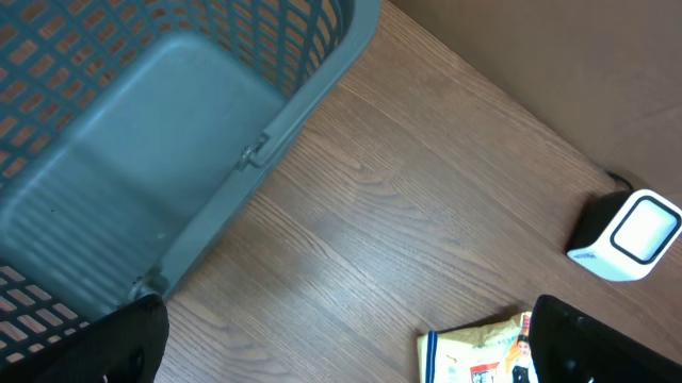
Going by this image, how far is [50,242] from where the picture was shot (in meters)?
0.41

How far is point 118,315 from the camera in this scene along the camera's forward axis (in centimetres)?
7.8

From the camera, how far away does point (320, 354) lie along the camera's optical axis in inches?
18.09

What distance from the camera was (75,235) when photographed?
16.43 inches

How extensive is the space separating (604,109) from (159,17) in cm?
61.7

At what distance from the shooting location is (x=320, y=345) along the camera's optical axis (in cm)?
46.1

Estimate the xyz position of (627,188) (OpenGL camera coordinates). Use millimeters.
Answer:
(475, 6, -571)

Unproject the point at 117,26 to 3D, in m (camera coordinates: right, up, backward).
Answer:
(-0.257, 0.191, -0.392)

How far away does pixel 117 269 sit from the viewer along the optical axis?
41.8cm

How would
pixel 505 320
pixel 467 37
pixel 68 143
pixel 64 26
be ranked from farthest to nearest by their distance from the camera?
pixel 467 37, pixel 505 320, pixel 68 143, pixel 64 26

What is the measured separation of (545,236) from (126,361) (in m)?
0.59

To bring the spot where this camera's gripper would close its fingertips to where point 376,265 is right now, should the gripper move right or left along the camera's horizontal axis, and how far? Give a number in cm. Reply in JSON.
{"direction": "right", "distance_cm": 5.0}

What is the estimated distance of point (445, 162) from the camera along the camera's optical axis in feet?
1.75

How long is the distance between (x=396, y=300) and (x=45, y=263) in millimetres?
442

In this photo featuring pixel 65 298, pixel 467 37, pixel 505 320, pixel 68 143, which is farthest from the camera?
pixel 467 37

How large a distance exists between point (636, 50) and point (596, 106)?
0.339 feet

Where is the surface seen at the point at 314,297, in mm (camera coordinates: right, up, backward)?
(-37, -143, -470)

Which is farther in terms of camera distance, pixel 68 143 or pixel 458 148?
pixel 458 148

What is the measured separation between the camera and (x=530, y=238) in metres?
0.53

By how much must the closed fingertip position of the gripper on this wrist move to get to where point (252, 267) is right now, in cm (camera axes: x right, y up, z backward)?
(-12.0, -6.7, -36.9)

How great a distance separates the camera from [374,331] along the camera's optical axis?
47.5 cm

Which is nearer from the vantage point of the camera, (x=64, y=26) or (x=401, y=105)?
(x=64, y=26)

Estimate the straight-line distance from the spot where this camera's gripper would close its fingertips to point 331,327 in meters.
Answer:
0.40

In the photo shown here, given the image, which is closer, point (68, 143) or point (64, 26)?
point (64, 26)

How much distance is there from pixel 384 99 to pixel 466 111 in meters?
0.14

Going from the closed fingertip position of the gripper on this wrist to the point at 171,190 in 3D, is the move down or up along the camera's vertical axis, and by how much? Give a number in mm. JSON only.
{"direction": "up", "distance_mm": 36}

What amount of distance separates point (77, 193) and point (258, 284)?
9.90 inches
